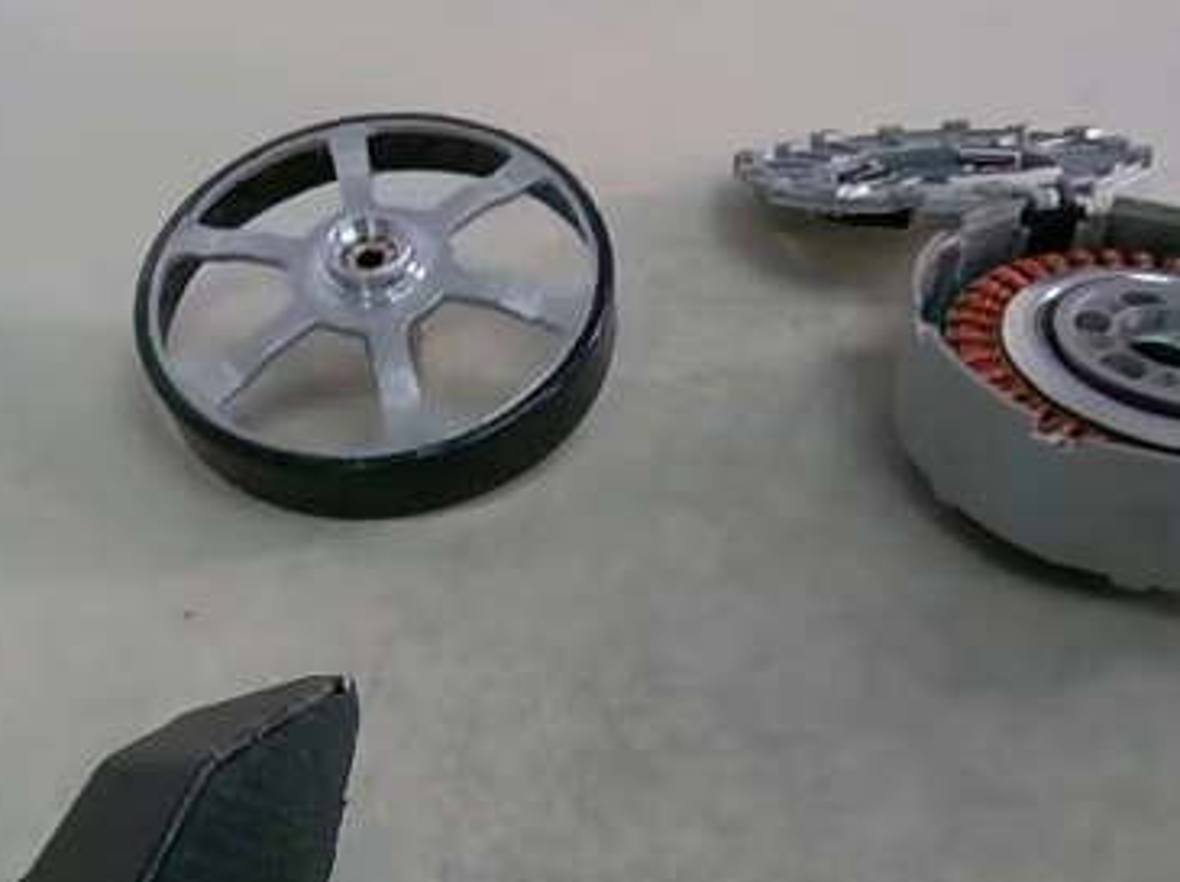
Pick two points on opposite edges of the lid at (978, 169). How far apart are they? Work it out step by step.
Physical size ≈ 8.0 cm
Opposite edges: (753, 191), (1152, 153)
Apparent size = √((1152 - 753)² + (191 - 153)²) = 401 px
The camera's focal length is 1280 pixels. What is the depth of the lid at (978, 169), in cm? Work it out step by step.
Depth = focal length × physical size / apparent size = 1280 × 8.0 / 401 = 25.5 cm
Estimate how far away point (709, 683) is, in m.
0.172
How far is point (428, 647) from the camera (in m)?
0.175
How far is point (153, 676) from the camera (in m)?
0.168
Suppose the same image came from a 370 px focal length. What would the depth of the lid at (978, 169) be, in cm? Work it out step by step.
Depth = focal length × physical size / apparent size = 370 × 8.0 / 401 = 7.4 cm
